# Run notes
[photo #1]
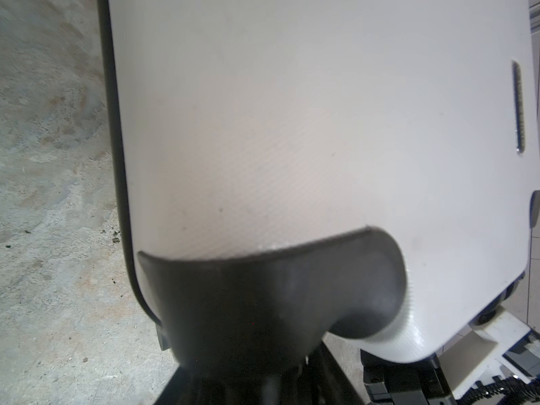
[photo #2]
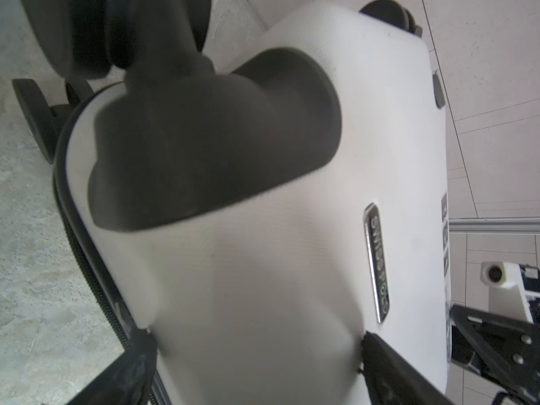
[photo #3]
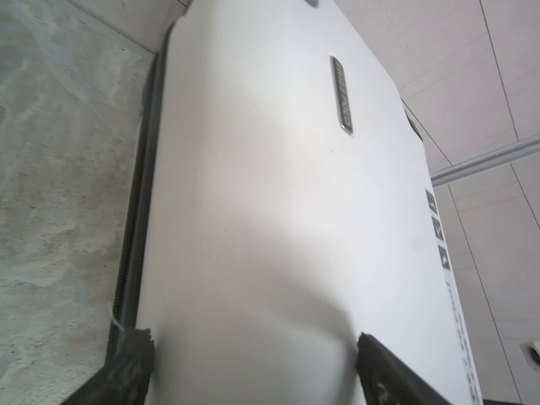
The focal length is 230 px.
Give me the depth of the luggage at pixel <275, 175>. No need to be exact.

around 10 centimetres

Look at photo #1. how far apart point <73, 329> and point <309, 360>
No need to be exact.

around 24 centimetres

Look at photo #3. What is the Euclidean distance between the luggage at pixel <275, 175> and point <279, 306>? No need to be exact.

around 5 centimetres

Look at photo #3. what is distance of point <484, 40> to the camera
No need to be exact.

around 39 centimetres

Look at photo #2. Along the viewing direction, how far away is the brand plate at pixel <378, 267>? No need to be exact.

around 12 centimetres

